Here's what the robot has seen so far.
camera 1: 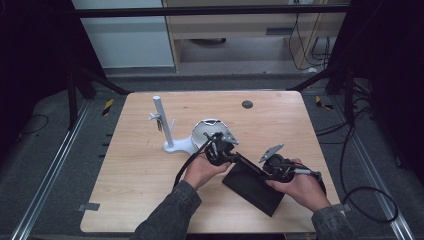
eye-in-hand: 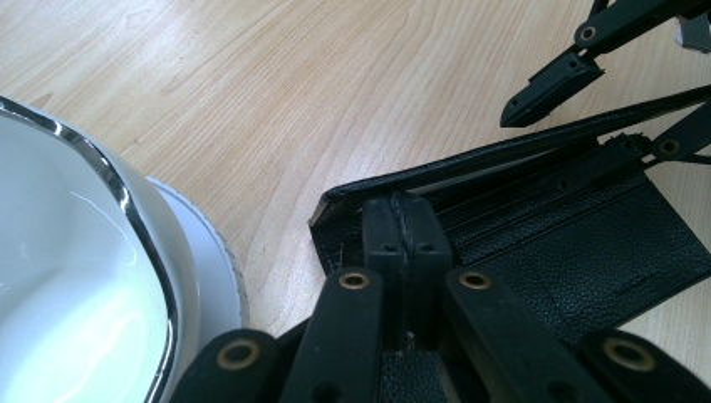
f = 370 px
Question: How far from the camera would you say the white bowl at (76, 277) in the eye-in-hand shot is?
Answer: 15.2 cm

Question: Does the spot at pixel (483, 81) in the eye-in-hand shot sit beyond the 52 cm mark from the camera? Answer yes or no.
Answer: no

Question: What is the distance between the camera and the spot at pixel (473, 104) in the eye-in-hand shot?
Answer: 23.3 cm

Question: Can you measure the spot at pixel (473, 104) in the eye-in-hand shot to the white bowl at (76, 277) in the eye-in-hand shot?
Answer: 23.0 cm

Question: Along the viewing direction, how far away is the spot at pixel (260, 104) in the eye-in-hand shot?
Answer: 21.9 cm

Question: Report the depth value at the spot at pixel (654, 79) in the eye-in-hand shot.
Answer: 25.6 cm

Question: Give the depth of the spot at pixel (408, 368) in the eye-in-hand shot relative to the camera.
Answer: 15.8 cm

